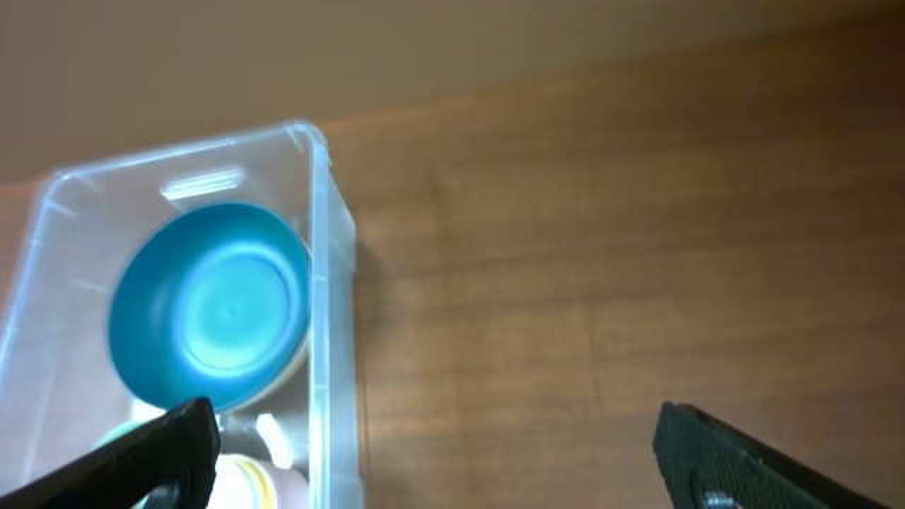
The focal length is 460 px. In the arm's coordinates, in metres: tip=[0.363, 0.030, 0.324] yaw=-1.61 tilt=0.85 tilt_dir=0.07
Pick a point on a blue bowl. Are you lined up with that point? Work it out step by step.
Blue bowl: pixel (208, 310)
Where the gripper would land if lowered straight down: (497, 448)
Gap right in the picture ≈ -0.289 m
Gap up in the picture ≈ 0.127 m
Picture right, in the arm's axes = (cos(yaw), sin(yaw)) = (cos(-1.61), sin(-1.61)) = (-0.039, -0.999)
Picture up, in the arm's axes = (-sin(yaw), cos(yaw)) = (0.999, -0.039)
Move = gap right × picture right + gap up × picture up = -0.289 × (-0.039, -0.999) + 0.127 × (0.999, -0.039) = (0.138, 0.284) m
Target = tip + move = (0.363, 0.030) + (0.138, 0.284) = (0.501, 0.314) m
Length of the move = √(0.138² + 0.284²) = 0.316 m
Lined up (within 0.02 m)? 0.316 ≥ 0.02, so no
